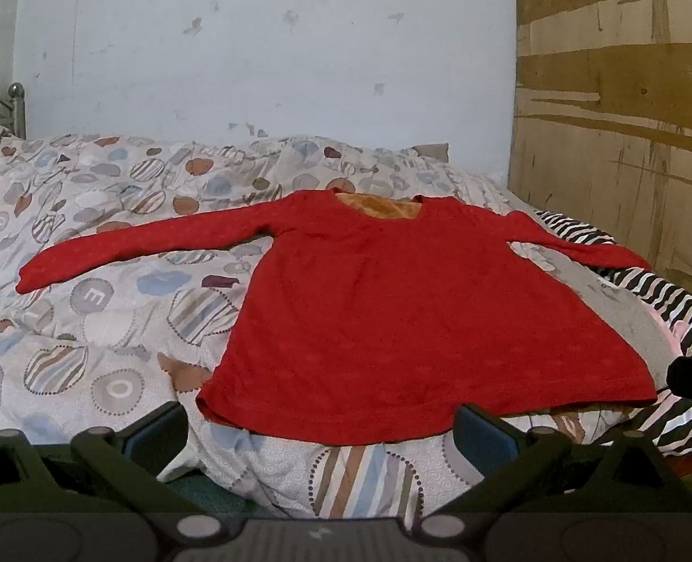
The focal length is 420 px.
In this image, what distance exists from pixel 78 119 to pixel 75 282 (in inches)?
61.55

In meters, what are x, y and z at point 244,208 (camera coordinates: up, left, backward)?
(0.129, 0.177, -0.711)

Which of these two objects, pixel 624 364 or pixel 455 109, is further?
pixel 455 109

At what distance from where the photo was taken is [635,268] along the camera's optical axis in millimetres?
663

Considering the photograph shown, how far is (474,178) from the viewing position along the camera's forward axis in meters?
0.96

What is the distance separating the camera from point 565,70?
1.21m

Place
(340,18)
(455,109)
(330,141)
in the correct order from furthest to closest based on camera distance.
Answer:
(455,109)
(340,18)
(330,141)

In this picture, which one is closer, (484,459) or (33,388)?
(484,459)

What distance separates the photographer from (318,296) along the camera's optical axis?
42.6cm

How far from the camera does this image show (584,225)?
881 mm

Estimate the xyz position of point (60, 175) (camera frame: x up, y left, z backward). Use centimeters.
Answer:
(23.2, 59.4, -70.7)

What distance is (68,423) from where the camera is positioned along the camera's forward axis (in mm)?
272

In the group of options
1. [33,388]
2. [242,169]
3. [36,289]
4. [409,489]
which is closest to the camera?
[409,489]

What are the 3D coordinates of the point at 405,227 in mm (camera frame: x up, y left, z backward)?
(85, -94, -657)

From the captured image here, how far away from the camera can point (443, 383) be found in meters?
0.30

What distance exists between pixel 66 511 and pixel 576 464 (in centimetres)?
10.9

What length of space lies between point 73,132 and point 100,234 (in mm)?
1426

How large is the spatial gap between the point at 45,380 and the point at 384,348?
12.46 inches

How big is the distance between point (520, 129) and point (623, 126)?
0.69 m

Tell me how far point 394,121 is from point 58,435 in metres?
1.66

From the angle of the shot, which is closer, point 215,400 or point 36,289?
point 215,400

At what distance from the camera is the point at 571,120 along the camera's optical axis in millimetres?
1220

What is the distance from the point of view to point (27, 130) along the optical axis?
1.49 metres
